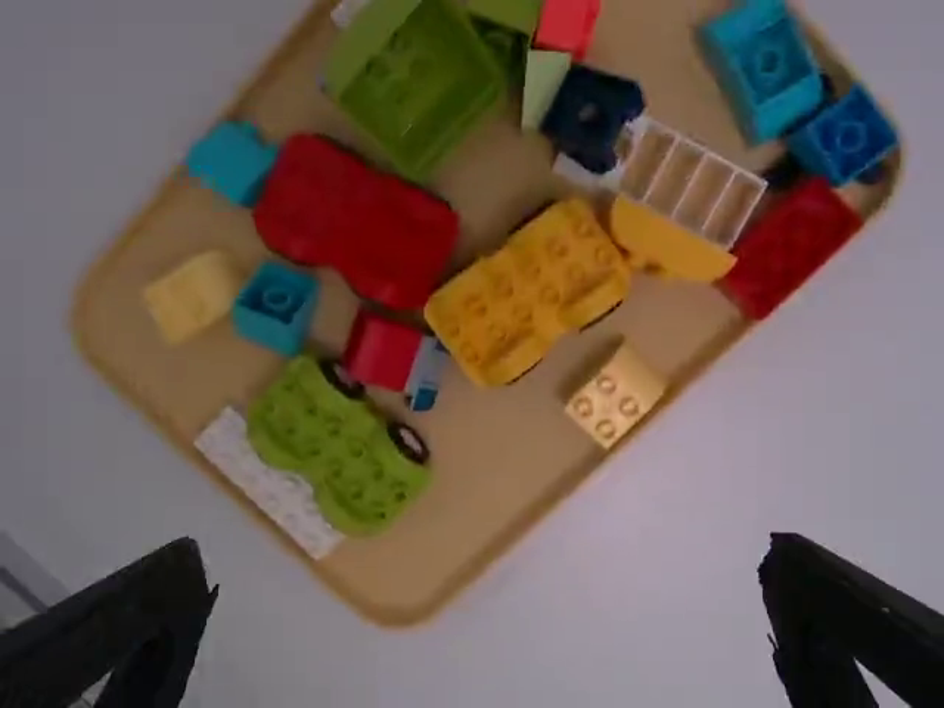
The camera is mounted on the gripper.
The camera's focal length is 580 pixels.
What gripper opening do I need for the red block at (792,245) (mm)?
Best guess: 38 mm.
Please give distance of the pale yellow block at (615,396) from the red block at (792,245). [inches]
Approximately 4.4 in.
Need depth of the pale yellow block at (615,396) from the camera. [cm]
I'd estimate 29.2 cm.
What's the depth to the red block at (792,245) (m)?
I'd estimate 0.275 m.
